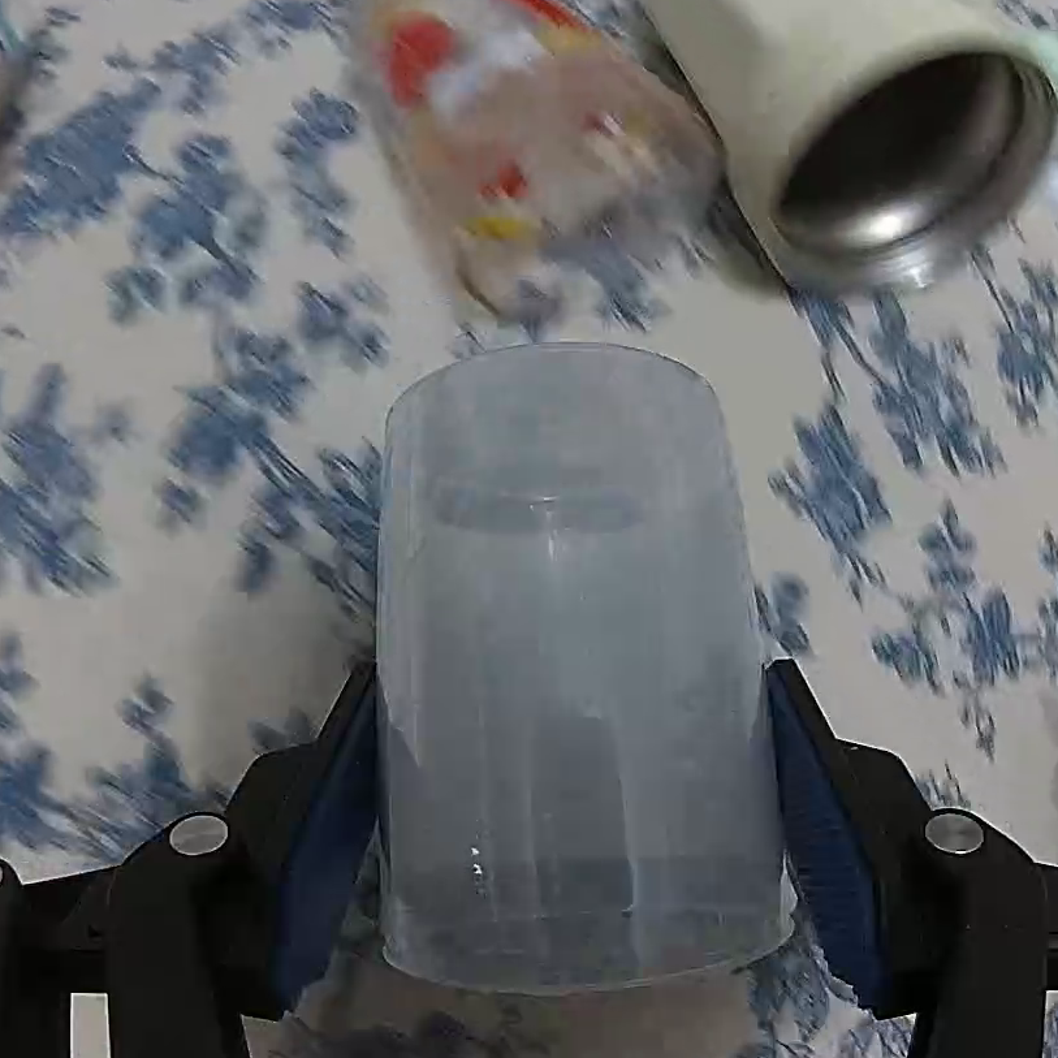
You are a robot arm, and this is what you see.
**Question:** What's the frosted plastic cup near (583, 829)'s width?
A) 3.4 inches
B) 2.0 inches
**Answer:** B) 2.0 inches

